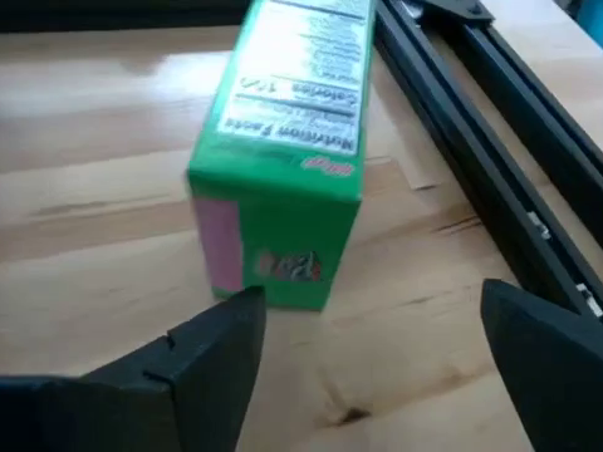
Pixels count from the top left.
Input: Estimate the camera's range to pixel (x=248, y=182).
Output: 9.9 centimetres
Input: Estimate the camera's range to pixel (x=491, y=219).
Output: 18.1 centimetres
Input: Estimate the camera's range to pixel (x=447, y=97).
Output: 20.6 centimetres
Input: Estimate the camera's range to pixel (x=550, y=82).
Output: 24.2 centimetres
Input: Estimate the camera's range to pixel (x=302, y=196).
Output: 9.9 centimetres
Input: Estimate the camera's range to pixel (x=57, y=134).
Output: 19.7 centimetres
